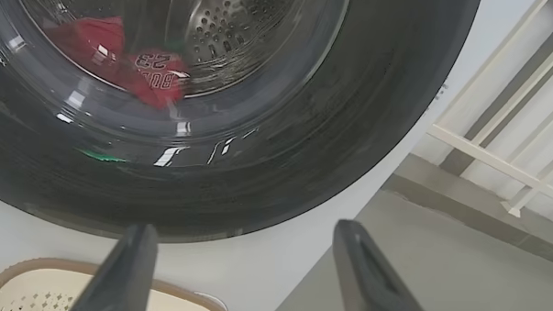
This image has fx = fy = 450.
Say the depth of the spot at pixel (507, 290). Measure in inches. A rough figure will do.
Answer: 58 in
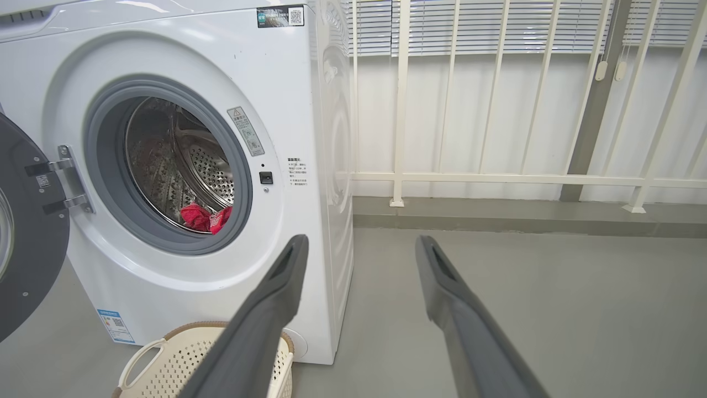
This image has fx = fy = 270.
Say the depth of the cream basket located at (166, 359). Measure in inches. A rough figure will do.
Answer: 23 in
